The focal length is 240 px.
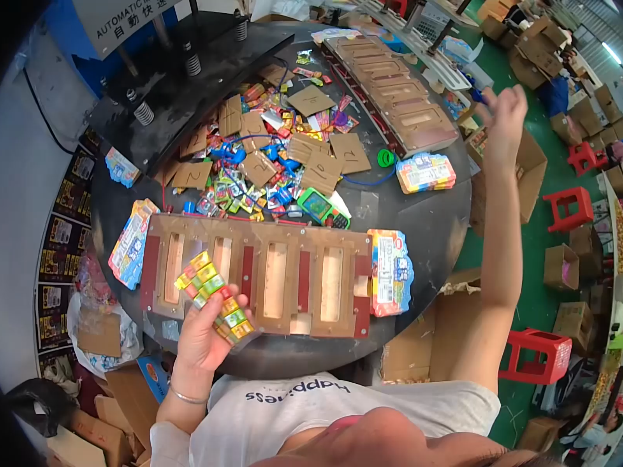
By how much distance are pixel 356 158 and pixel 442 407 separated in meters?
0.473

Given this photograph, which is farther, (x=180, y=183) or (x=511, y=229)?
(x=180, y=183)

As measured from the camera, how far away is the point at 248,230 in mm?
393

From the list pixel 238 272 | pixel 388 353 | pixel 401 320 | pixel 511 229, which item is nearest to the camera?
pixel 511 229

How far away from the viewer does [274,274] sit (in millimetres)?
404

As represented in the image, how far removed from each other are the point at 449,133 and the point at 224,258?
1.883 feet

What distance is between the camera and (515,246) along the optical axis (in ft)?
0.808

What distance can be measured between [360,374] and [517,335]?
1484mm

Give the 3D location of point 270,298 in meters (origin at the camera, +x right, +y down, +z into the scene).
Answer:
(-0.072, 0.110, 0.397)

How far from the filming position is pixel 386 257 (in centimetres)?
42.9

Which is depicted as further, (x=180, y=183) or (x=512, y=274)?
(x=180, y=183)

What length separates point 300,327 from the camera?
0.392 meters

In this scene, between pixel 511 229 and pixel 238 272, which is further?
pixel 238 272

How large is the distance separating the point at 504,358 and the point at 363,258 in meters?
1.697

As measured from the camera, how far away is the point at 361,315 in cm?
38.1

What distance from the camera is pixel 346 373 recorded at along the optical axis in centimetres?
57.3

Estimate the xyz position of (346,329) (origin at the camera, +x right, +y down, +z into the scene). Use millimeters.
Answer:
(57, 160, 374)

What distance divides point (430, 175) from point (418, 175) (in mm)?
32

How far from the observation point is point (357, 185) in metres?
0.486

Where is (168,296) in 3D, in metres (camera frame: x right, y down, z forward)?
(-0.261, 0.112, 0.368)

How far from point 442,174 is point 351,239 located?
0.282 m

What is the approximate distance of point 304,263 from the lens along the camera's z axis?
39.3 cm

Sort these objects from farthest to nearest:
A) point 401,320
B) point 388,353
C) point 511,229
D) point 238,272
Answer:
point 388,353, point 401,320, point 238,272, point 511,229
